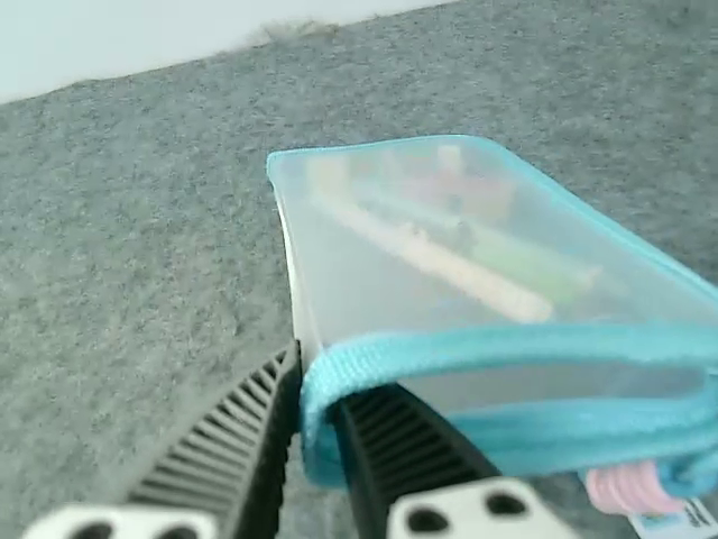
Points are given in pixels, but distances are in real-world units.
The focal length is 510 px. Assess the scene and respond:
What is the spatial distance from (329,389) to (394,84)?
0.241m

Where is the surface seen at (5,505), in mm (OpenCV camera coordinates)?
(-136, 90, 194)

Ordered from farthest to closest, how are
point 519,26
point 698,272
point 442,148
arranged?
point 519,26 → point 442,148 → point 698,272

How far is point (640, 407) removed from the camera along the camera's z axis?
13.1 cm

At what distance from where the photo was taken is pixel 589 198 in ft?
0.794

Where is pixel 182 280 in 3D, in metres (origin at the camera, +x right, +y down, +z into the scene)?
(-0.083, 0.004, 0.240)

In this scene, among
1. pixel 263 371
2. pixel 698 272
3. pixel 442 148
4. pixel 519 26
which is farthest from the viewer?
pixel 519 26

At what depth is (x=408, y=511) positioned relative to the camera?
7.3 cm

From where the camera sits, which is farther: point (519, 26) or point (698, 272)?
point (519, 26)

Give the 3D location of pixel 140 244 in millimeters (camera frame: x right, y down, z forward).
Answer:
(-109, -14, 254)

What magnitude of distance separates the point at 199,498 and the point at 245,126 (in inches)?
9.89

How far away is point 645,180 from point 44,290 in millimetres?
293

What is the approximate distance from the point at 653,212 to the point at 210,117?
0.242m

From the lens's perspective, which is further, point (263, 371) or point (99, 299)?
point (99, 299)

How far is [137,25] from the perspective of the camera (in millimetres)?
321

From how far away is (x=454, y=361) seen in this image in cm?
11.2

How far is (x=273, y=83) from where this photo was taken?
0.315 m

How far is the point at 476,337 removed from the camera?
0.115 m

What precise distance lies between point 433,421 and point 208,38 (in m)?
0.320

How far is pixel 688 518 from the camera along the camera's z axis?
16.6 centimetres

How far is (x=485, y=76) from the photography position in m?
0.300

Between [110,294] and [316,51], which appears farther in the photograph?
[316,51]

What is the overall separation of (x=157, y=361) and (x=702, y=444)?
0.643 ft
